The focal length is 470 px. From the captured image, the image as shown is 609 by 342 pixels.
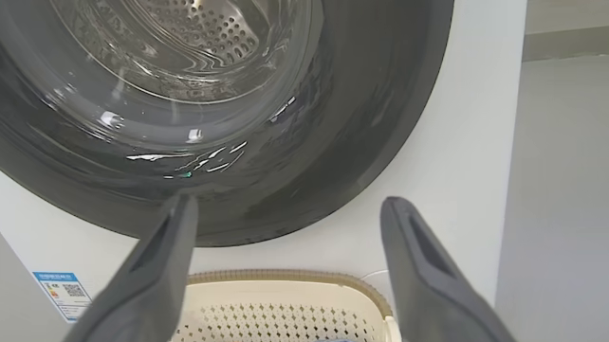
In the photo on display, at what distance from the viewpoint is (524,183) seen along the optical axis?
0.81 meters

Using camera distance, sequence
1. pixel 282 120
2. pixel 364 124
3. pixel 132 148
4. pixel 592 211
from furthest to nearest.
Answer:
pixel 592 211, pixel 132 148, pixel 282 120, pixel 364 124

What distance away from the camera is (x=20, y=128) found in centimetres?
43.7

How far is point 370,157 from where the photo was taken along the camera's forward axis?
373 millimetres

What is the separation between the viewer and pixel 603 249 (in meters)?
0.67

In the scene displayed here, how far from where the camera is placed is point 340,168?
0.39 meters

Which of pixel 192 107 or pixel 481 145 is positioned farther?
pixel 192 107

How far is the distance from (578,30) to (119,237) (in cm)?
111.4

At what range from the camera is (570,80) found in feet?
3.51

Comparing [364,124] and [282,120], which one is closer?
[364,124]

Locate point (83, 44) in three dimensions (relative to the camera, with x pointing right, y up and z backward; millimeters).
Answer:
(-219, 125, -446)

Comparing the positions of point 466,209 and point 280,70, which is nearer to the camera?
point 280,70

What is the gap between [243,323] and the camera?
572mm

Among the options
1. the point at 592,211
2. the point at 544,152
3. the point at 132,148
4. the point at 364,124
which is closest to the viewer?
the point at 364,124

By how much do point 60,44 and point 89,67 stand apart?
34 millimetres

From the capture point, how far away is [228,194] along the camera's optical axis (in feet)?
1.41

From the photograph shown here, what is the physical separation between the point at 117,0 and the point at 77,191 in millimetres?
193

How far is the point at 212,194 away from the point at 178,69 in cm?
13.2

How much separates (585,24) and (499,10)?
973 millimetres

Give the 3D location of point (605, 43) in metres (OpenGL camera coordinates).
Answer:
(0.702, 0.300, -1.126)

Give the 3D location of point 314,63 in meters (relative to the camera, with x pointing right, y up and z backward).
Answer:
(0.007, 0.086, -0.373)

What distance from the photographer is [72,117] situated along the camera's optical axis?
1.489 feet

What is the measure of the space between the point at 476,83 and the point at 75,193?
1.286 feet
